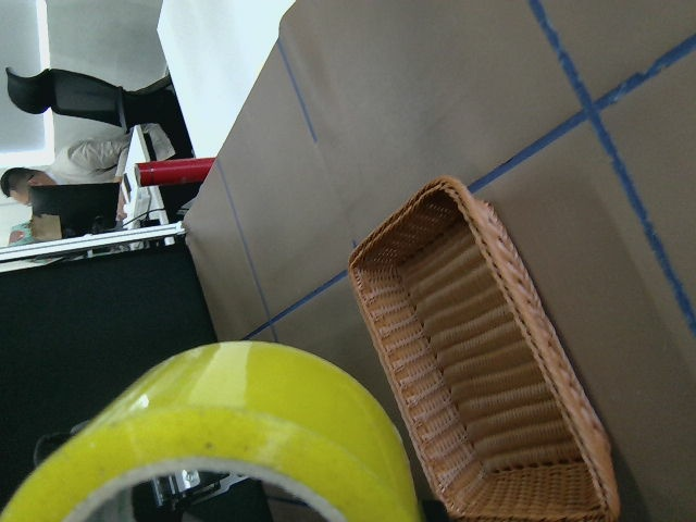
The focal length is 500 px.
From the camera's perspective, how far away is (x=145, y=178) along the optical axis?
1.295m

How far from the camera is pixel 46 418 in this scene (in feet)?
3.860

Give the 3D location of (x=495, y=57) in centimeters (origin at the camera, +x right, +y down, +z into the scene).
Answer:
(14.3, -19.9, 49.3)

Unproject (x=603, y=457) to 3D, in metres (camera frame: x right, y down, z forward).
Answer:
(0.220, 0.171, 0.434)

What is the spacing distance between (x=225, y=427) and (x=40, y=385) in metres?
1.340

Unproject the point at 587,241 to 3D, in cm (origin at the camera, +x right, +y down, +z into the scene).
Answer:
(21.3, -1.6, 45.0)

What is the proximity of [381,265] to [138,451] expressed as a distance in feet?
1.879

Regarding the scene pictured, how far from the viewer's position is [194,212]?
138.6 centimetres

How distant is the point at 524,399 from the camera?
1.749ft

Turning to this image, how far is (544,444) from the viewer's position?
0.521m

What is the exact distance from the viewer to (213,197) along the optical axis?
1.231 metres

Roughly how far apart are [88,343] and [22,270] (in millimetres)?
245

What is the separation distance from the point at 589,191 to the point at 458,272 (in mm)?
179

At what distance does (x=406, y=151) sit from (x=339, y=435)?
0.557 m

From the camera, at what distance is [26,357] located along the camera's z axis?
1.202 m

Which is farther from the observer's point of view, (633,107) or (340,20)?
(340,20)

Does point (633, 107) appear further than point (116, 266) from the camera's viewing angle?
No

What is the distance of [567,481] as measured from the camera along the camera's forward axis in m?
0.489

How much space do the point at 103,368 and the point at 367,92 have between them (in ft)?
3.316

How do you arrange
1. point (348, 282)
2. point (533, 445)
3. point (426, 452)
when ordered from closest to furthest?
point (533, 445), point (426, 452), point (348, 282)

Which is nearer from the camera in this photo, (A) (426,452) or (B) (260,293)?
(A) (426,452)

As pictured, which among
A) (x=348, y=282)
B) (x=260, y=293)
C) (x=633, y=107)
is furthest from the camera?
(x=260, y=293)

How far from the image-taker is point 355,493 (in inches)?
3.75
